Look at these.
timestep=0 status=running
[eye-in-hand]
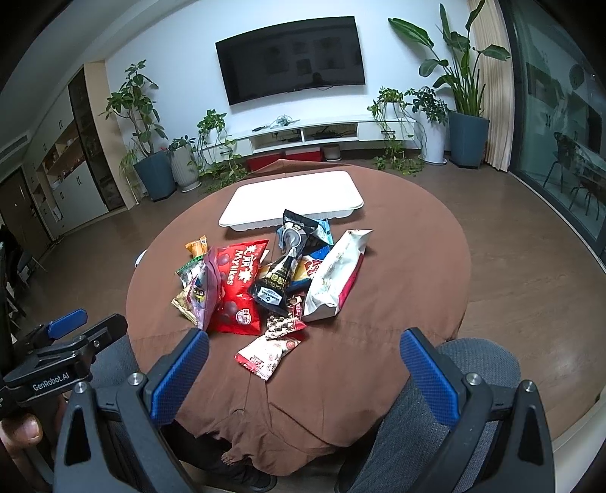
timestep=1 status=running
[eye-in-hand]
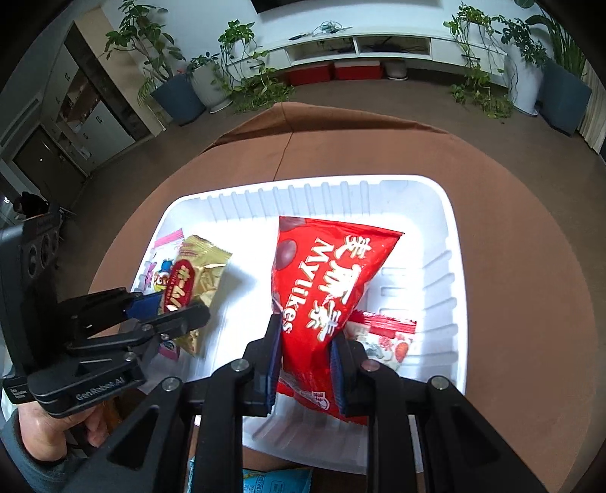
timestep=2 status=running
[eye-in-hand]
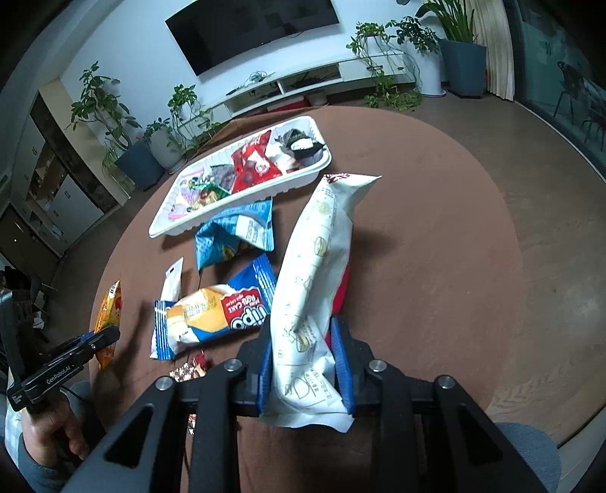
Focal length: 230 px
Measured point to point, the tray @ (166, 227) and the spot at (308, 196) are 20.7 cm apart.
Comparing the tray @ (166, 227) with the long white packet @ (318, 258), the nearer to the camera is the long white packet.
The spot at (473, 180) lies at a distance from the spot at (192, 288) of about 34.6 cm.
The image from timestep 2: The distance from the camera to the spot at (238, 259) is 24.1 cm.
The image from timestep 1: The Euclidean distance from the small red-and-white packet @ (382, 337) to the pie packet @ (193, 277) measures 13.0 cm.
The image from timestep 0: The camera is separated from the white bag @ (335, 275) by 28.5 cm.
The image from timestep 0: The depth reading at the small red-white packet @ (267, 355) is 22.3 cm.
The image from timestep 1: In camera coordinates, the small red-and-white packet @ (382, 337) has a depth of 12.7 cm.
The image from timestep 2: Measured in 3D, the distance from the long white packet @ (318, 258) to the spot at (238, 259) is 14.6 cm.
